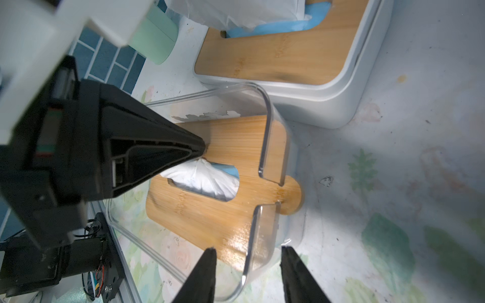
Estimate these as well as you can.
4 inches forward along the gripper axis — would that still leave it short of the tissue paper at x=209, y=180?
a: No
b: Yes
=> a
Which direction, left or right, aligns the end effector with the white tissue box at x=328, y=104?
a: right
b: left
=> a
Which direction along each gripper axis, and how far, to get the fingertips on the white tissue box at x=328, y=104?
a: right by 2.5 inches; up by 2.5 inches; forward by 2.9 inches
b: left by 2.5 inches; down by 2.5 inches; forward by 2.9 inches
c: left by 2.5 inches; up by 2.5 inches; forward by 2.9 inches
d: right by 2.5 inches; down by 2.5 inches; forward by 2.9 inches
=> a
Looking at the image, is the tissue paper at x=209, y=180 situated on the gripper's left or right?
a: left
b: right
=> a
